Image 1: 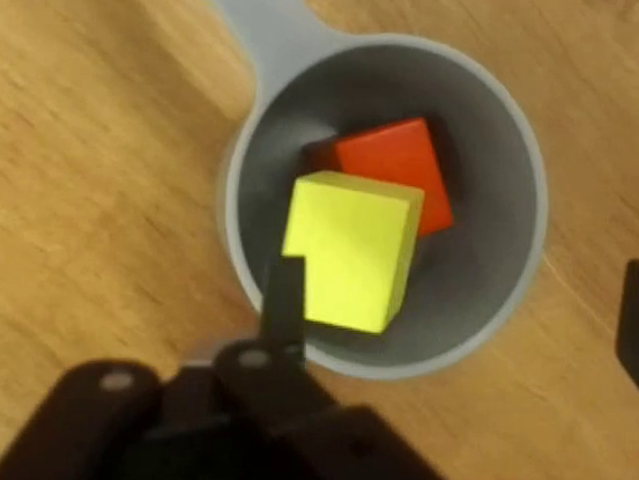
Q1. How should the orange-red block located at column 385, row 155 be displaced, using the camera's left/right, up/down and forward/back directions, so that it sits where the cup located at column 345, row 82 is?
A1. 0.011 metres left, then 0.021 metres up, then 0.000 metres back

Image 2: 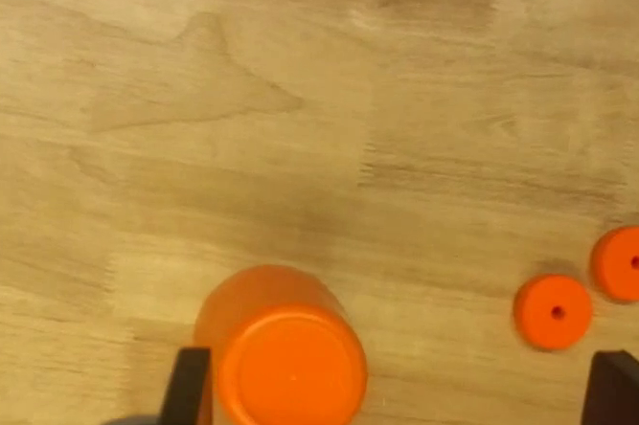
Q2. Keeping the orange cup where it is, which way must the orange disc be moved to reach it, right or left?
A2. left

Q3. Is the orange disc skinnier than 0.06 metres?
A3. yes

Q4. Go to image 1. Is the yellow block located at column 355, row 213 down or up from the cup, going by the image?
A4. down

